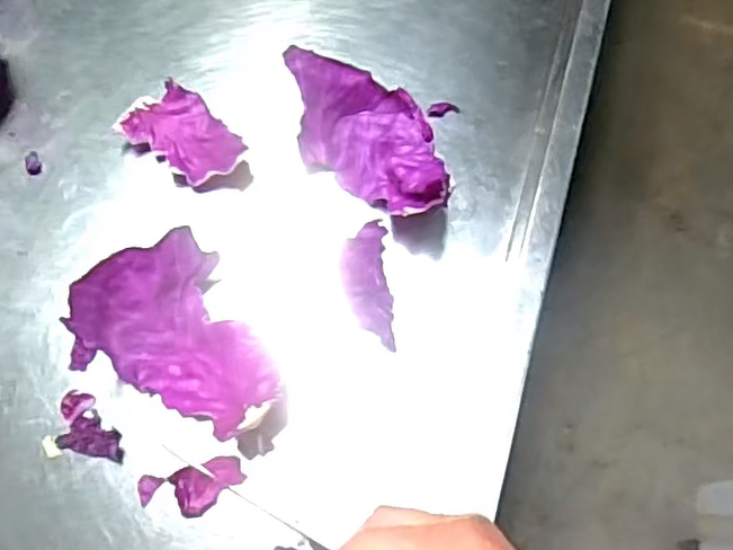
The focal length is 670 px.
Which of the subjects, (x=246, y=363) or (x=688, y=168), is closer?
(x=246, y=363)

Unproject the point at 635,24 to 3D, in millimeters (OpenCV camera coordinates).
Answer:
(645, -601, 1616)

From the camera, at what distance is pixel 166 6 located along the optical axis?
0.57m

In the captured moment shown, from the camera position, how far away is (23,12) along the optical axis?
572 millimetres

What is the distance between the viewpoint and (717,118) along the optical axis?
1.42m

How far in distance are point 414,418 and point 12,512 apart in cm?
26.9

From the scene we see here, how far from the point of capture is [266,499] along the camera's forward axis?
0.44m

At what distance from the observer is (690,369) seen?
1.30m

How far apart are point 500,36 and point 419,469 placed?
0.36 m

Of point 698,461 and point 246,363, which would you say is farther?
point 698,461

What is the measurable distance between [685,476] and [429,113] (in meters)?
0.99

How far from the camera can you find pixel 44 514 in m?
0.43

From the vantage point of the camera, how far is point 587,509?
3.935ft

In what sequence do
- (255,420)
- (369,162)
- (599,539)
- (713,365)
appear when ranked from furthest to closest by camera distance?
(713,365), (599,539), (369,162), (255,420)

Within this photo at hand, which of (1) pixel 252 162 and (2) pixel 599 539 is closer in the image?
(1) pixel 252 162

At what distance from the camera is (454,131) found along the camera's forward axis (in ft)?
1.76

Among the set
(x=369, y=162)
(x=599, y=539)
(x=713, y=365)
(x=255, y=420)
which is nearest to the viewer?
(x=255, y=420)

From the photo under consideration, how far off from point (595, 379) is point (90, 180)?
3.400ft

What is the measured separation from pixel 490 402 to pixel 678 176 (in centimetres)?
116.8

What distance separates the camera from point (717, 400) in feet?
4.24

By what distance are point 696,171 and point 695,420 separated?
1.690ft

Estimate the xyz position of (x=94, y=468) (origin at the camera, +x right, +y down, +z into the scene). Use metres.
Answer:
(-0.178, 0.126, 0.441)

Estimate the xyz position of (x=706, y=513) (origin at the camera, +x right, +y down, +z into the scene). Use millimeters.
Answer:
(435, 305, 863)
